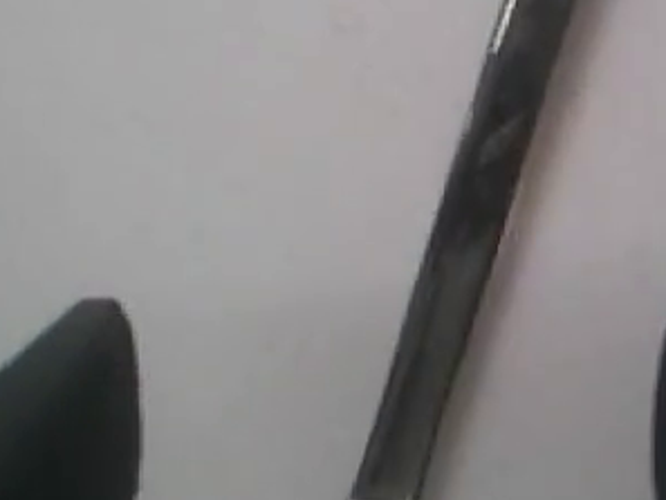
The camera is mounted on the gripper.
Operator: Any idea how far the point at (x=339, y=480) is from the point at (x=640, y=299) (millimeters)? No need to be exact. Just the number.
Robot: 56
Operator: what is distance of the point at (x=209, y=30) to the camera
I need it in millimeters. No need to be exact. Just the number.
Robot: 169
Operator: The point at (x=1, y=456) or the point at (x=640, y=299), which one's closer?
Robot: point at (x=1, y=456)
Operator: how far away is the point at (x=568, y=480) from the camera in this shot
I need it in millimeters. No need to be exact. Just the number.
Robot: 178
